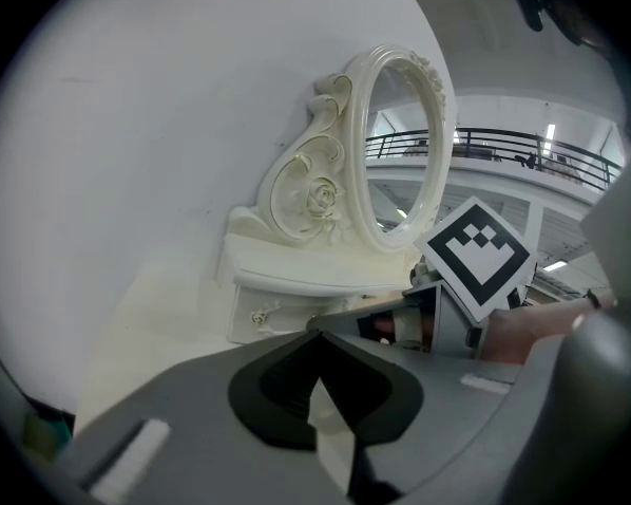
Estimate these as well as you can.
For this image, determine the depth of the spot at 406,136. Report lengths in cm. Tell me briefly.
Estimated at 315.9 centimeters.

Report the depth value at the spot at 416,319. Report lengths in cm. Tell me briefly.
It's roughly 9.6 centimeters from the lens.

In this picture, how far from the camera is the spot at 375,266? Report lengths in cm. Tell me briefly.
43.9 centimeters, roughly.

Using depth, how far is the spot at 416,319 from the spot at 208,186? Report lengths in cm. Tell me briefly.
Straight line: 28.7 centimeters.

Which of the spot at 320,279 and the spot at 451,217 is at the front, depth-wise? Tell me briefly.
The spot at 451,217 is closer.

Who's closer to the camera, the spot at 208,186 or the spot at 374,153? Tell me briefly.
Closer: the spot at 208,186

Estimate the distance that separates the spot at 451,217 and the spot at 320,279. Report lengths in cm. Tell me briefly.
Straight line: 13.0 centimeters.

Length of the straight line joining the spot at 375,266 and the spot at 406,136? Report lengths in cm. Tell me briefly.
They're about 454.7 centimeters apart.

